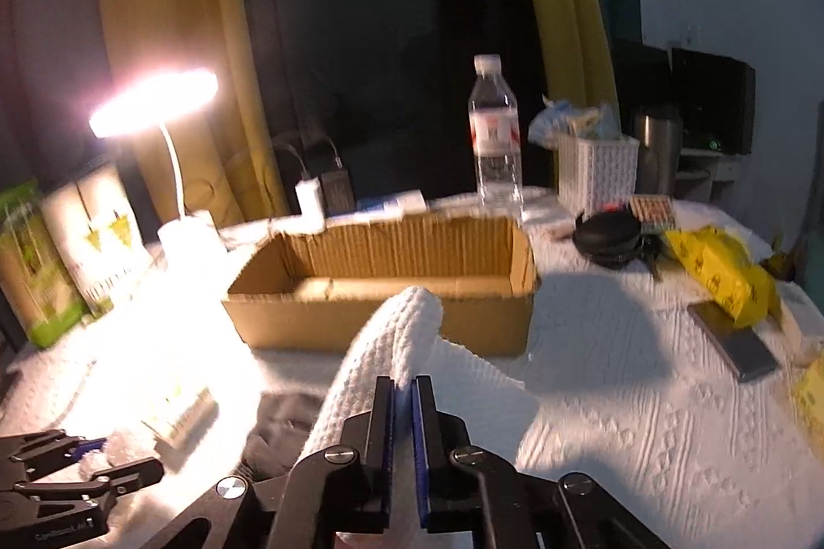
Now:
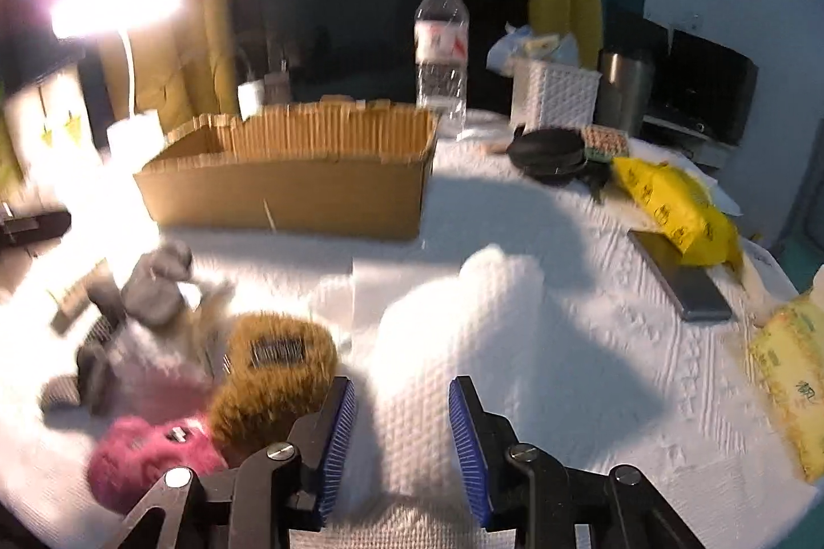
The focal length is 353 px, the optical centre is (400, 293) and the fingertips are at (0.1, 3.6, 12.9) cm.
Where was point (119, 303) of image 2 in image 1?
[268, 459]
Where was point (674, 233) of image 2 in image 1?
[724, 301]
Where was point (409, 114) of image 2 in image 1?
[490, 221]
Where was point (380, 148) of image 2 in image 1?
[464, 254]
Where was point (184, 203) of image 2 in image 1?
[284, 331]
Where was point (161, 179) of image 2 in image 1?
[255, 309]
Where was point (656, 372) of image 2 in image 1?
[725, 435]
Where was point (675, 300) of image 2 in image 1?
[732, 365]
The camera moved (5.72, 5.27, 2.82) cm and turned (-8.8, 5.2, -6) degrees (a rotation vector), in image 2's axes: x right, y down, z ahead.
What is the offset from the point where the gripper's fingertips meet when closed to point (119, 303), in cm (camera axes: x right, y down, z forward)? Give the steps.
Same point in image 1: (268, 459)
Lens distortion: too large to triangulate
Estimated depth ≈ 15.3 cm
Right of the camera ≈ -16.0 cm
Down from the camera ≈ 0.6 cm
From the fingertips = (right, down, depth) − fingertips = (-16.0, 0.6, 15.3) − (0.1, 3.6, 12.9) = (-16.1, -3.0, 2.4) cm
Between the fingers? no
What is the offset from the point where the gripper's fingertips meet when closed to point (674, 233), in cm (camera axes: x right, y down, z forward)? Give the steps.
Same point in image 1: (724, 301)
Lens distortion: too large to triangulate
Estimated depth ≈ 23.2 cm
Right of the camera ≈ 23.5 cm
Down from the camera ≈ -5.1 cm
From the fingertips = (right, down, depth) − fingertips = (23.5, -5.1, 23.2) − (0.1, 3.6, 12.9) = (23.4, -8.7, 10.3) cm
Between the fingers? no
